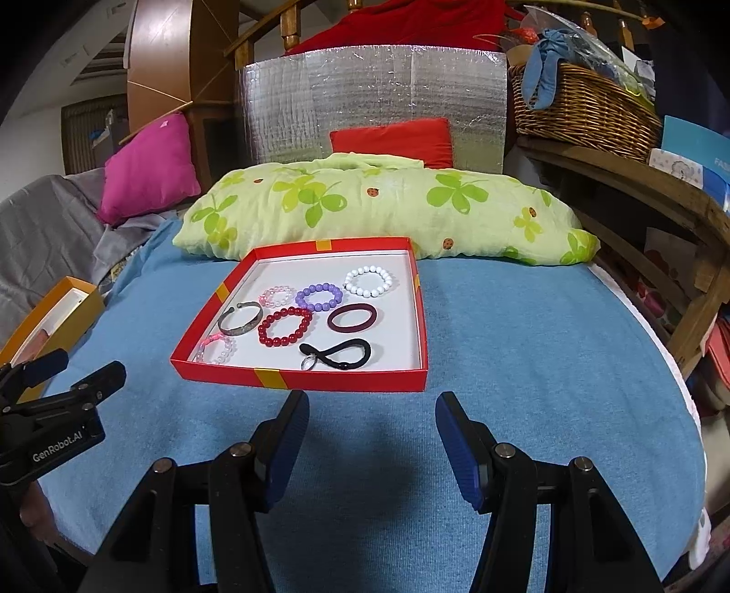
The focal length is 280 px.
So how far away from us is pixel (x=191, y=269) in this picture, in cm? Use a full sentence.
The estimated depth of pixel (x=191, y=269) from the camera is 48.6 cm.
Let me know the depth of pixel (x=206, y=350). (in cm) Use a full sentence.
Pixel (x=206, y=350) has a depth from the camera of 29.3 cm.
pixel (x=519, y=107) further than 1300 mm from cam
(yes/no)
no
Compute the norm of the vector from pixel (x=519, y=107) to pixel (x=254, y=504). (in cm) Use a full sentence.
As the crow flies, pixel (x=519, y=107) to pixel (x=254, y=504) is 93.3 cm.
